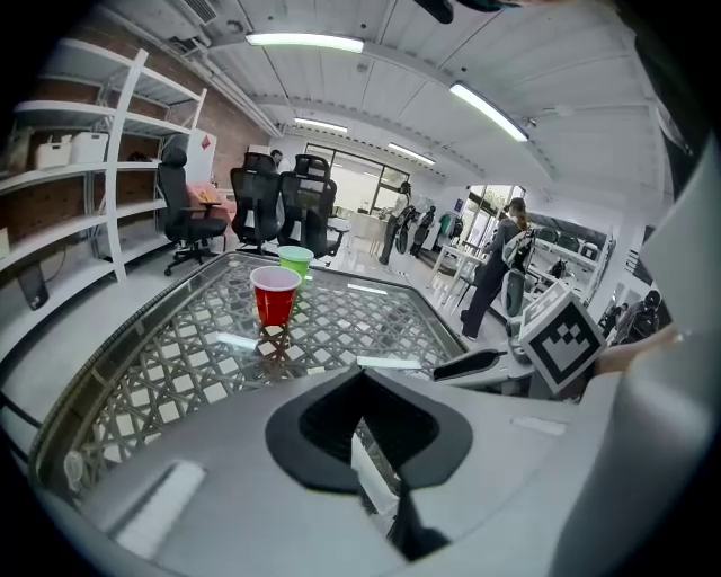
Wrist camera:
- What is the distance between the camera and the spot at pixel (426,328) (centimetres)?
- It's about 38.9 centimetres away.
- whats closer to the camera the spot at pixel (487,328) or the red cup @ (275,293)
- It's the red cup @ (275,293).
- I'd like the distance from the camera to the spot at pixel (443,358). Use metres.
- Roughly 0.309 metres.
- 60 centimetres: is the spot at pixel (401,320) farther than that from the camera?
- No
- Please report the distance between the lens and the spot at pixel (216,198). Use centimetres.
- Close to 172.0 centimetres.
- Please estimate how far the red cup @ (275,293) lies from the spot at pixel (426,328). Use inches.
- Roughly 13.3 inches.
